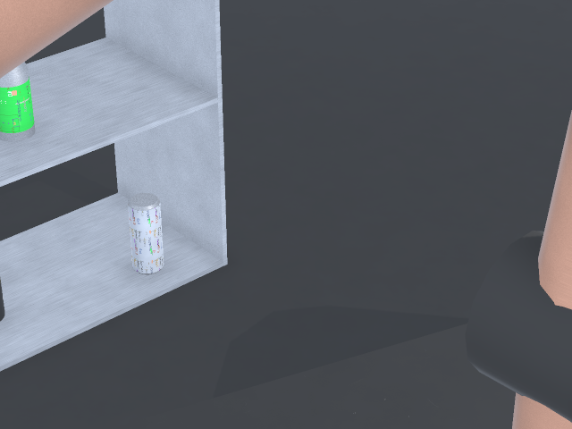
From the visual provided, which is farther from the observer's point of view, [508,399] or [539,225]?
[539,225]

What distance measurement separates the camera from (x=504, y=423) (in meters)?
1.093

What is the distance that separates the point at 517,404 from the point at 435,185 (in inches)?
68.81

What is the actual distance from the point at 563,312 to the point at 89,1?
45.7cm

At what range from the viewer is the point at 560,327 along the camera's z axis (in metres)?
0.813

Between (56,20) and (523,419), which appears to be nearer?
(56,20)

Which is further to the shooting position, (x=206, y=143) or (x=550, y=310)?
(x=206, y=143)

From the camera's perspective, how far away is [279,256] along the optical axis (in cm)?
240.7

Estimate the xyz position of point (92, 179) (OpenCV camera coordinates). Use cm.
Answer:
(-36.7, -6.7, 263.8)

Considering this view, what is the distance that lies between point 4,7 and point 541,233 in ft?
1.724

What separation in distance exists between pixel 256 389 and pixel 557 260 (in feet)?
1.256

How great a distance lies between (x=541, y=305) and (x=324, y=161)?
187.8 centimetres

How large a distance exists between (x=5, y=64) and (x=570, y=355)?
47.2cm

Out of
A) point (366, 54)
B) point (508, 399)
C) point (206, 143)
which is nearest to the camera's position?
point (508, 399)

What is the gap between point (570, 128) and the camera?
801 mm

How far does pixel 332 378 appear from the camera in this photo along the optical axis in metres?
1.142

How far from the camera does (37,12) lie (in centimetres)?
41.9

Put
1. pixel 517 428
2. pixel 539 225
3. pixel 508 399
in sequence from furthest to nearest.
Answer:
pixel 539 225 > pixel 508 399 > pixel 517 428

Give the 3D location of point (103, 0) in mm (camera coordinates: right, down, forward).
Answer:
(-59, -69, 447)

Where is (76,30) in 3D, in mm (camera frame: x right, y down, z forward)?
(-486, -426, 3222)

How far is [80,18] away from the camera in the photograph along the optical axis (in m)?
0.445

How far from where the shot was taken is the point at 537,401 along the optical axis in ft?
2.792

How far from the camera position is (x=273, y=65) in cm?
305.9
